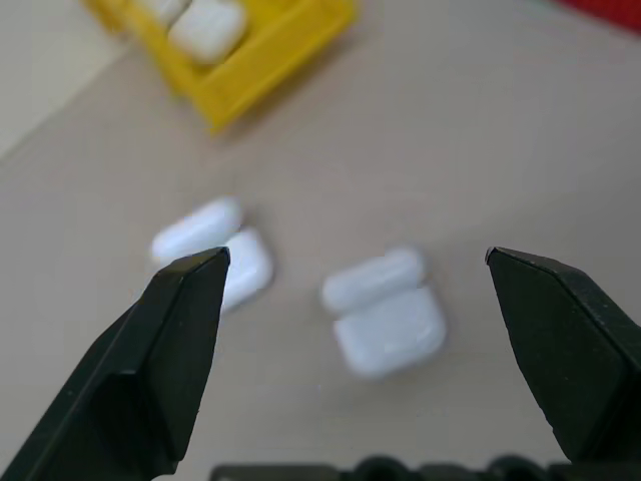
The actual distance between the surface at (184, 420) and the cases at pixel (387, 311) is close to 0.111 metres.
The actual distance between the surface at (382, 348) and the surface at (380, 366) is close to 0.010 metres.
The actual distance between the surface at (363, 310) and the surface at (620, 346) is close to 0.115 metres.
